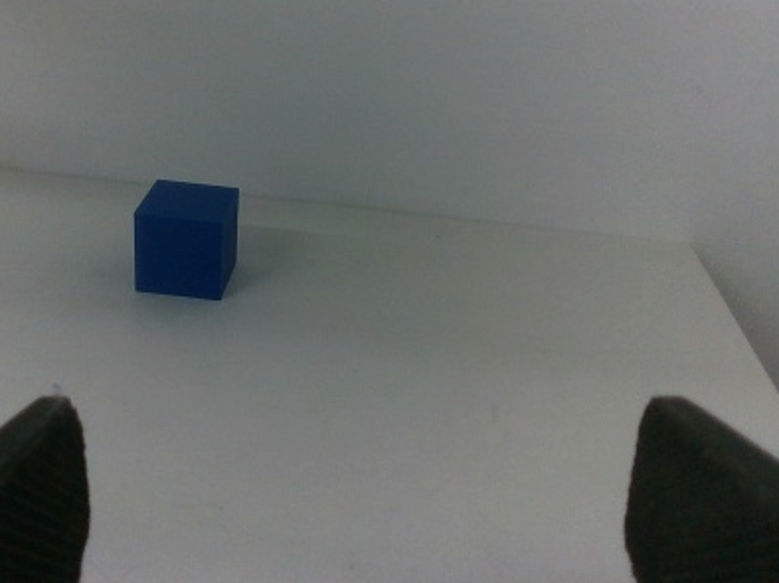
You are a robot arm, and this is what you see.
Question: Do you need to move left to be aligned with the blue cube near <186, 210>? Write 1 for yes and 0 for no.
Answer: 1

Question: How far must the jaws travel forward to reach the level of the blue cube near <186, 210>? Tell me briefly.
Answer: Approx. 378 mm.

